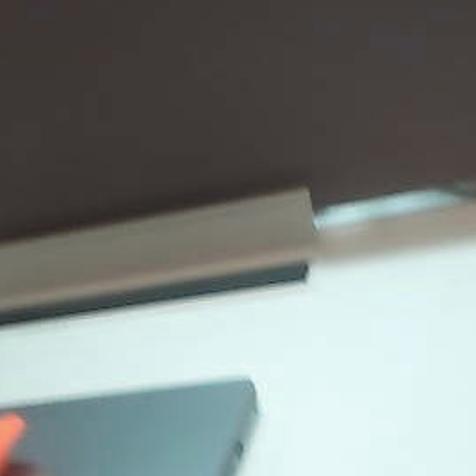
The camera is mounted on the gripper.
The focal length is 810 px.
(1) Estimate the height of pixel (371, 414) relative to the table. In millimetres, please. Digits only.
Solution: 0
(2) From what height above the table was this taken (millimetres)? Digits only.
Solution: 245
